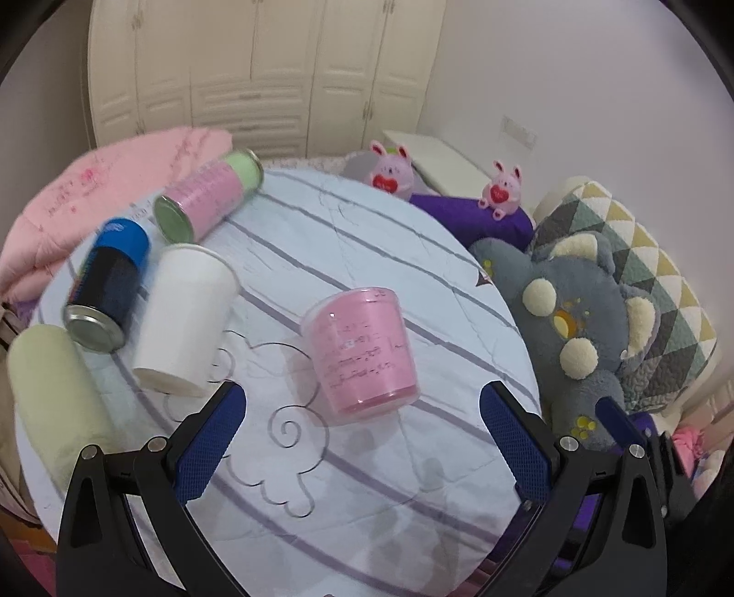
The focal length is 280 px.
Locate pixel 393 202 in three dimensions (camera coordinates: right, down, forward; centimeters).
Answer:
(4.4, -13.3, 36.1)

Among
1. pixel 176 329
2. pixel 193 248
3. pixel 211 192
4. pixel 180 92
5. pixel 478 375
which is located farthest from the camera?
pixel 180 92

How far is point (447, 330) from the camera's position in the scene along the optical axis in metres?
0.235

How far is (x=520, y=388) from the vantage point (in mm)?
206

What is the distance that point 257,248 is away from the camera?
0.880 feet

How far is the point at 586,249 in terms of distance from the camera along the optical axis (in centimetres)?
52.7

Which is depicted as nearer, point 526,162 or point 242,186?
point 242,186

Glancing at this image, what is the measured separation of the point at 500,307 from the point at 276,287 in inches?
8.69

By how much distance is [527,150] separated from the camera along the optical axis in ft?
3.029

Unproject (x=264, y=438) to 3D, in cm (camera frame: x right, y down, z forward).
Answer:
(-6.1, 8.6, 15.7)

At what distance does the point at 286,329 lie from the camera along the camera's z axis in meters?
0.214

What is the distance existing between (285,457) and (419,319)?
153mm

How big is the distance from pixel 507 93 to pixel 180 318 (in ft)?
4.854

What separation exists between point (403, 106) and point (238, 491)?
2.114 meters

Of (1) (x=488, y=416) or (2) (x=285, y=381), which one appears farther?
(2) (x=285, y=381)

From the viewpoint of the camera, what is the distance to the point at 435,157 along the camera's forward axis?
124.0 cm

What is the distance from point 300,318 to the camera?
0.730 feet

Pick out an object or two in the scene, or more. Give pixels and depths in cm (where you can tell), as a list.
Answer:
- grey plush bear [578, 331]: 48.7 cm
- pale green cylinder [55, 404]
- white striped cloth [367, 482]: 14.8 cm
- pink plastic cup [363, 349]: 15.1 cm
- blue-capped black can [108, 294]
- white paper cup [183, 317]: 14.6 cm
